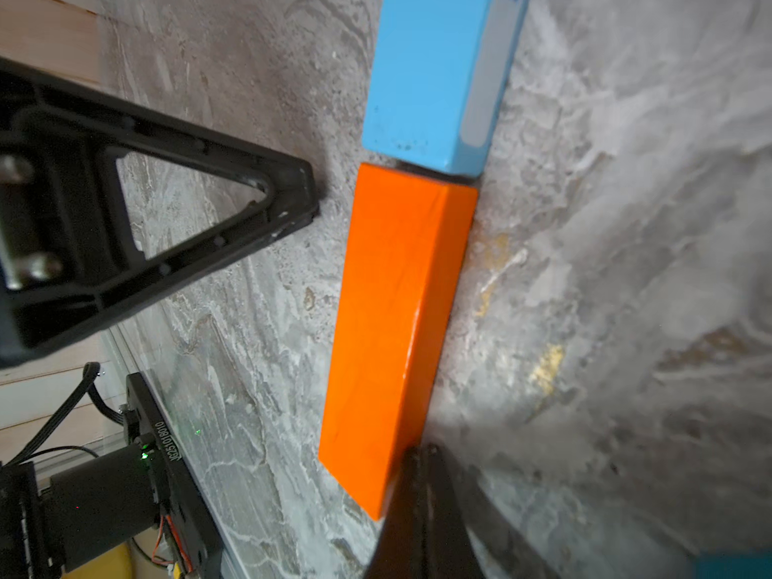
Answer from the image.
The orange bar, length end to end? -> 8.4cm
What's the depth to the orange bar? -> 7.3cm
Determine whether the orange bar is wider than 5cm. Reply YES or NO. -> NO
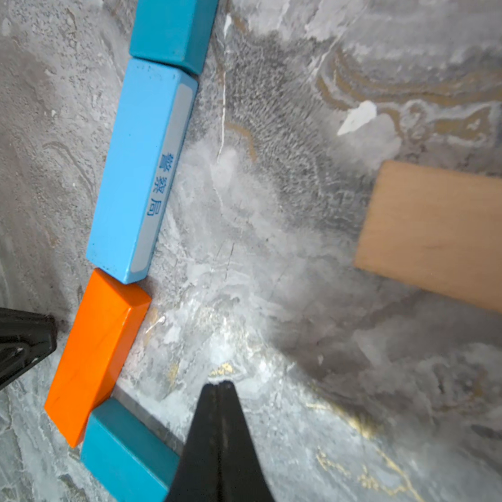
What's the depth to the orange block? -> 13.7cm
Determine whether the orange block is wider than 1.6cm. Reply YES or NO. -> YES
